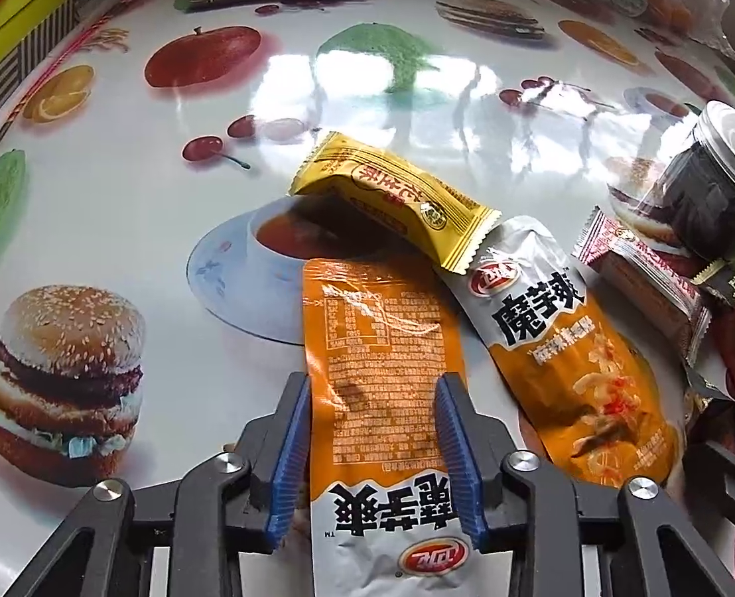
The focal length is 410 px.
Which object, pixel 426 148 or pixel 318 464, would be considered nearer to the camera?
pixel 318 464

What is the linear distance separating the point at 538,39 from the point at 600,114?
0.317 feet

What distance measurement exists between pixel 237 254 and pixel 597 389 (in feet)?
0.46

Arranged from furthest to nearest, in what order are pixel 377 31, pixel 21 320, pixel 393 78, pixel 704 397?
1. pixel 377 31
2. pixel 393 78
3. pixel 21 320
4. pixel 704 397

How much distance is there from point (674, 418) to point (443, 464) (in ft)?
0.33

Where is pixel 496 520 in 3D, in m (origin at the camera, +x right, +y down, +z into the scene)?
(0.025, 0.044, 0.068)

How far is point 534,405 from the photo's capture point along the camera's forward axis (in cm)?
12.7

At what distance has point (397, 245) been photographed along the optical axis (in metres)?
0.16

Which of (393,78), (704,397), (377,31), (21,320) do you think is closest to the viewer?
(704,397)

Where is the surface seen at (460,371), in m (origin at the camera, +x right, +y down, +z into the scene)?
(0.031, 0.025, 0.134)

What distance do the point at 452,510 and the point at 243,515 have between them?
0.222ft

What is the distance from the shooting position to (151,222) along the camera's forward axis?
159mm

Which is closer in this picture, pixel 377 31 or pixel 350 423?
pixel 350 423

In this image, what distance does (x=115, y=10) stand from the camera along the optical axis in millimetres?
280

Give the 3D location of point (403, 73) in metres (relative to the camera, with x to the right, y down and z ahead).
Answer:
(0.021, -0.131, 0.212)

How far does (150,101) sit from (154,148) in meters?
0.05

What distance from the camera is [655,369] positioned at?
0.14 metres

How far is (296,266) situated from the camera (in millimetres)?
151

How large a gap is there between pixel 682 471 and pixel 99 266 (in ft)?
0.84

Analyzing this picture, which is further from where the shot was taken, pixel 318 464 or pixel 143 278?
pixel 143 278

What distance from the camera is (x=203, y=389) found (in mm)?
129

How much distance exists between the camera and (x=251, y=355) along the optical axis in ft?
0.44

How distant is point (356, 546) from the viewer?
0.345ft
